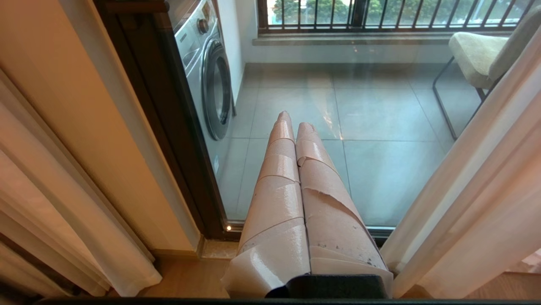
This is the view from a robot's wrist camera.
1. please estimate depth for the point at (187, 293)
(Unit: millimeters) Leave out the unit.
1084
